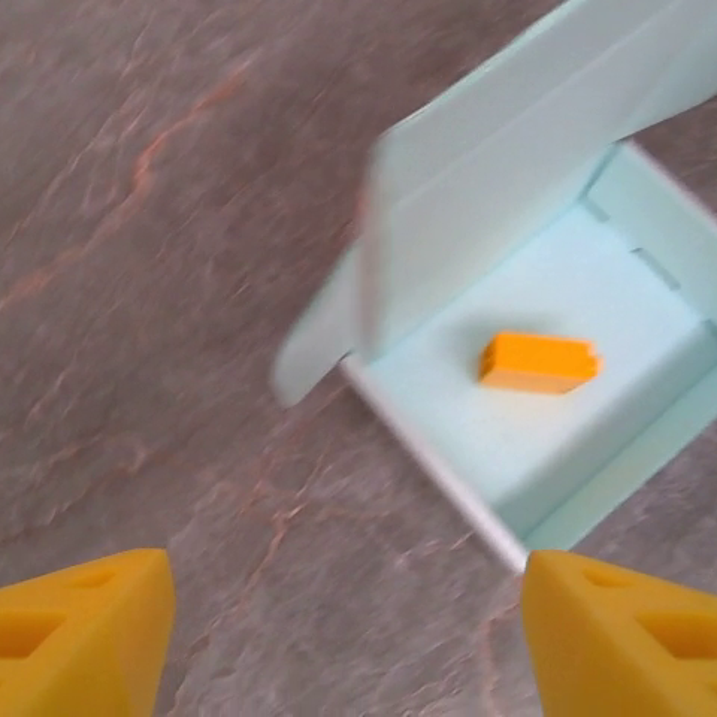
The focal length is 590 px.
How far must I push the gripper forward so the fingertips line up with the paper box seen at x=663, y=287?
1) 19.3 centimeters
2) 31.2 centimeters
-> 1
What is the Euclidean distance from the gripper fingertips to the tiny orange block seen at x=544, y=365?
1) 16.2 centimeters
2) 128.9 centimeters
3) 64.6 centimeters
4) 32.4 centimeters
-> 1
Give me the side offset to the paper box, measured from the fingertips.
1) 14.8 centimeters to the right
2) 14.8 centimeters to the left
-> 1
